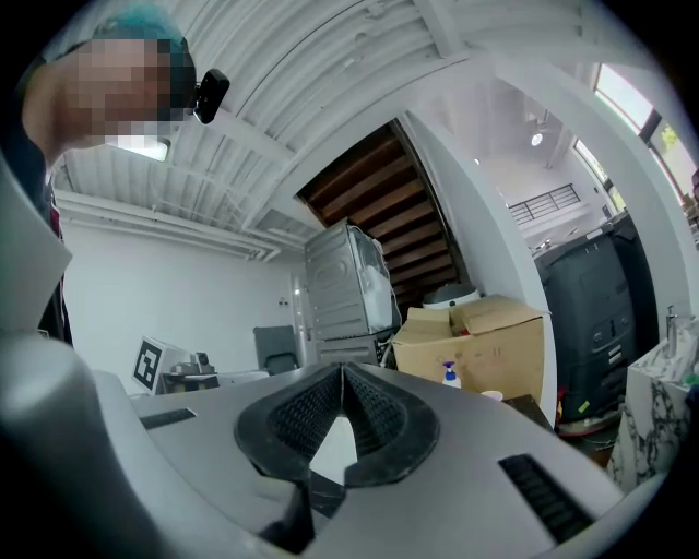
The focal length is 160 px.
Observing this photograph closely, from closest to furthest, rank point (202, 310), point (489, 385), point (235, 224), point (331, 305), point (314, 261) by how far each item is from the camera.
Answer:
point (489, 385) → point (331, 305) → point (314, 261) → point (202, 310) → point (235, 224)

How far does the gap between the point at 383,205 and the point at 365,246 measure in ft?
2.49

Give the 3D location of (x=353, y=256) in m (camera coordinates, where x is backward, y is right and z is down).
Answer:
(-1.102, 0.024, -0.150)

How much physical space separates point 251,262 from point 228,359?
1474 millimetres

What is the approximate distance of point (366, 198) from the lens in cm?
172.1

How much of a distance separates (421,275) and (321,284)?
1653 mm

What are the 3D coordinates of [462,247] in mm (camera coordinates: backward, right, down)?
(-1826, 1419, -391)

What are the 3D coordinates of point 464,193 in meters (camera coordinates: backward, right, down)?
(-0.864, 0.736, -0.543)

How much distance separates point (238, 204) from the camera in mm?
1755

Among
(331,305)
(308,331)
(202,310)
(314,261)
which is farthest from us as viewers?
(308,331)

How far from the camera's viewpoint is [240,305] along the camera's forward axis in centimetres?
205.9

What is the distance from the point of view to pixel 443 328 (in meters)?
0.84

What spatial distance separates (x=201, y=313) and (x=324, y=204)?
2057 millimetres

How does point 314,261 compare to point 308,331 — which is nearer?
point 314,261

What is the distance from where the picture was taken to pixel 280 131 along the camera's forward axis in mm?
1124

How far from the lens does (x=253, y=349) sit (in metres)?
1.95

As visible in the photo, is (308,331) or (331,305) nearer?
(331,305)

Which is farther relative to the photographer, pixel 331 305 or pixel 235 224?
pixel 235 224

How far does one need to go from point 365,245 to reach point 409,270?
127.0 centimetres

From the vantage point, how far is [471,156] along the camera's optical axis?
65.9 cm

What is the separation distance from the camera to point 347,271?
1105 mm

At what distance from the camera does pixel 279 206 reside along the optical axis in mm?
1724

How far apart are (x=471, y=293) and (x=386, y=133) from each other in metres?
1.64
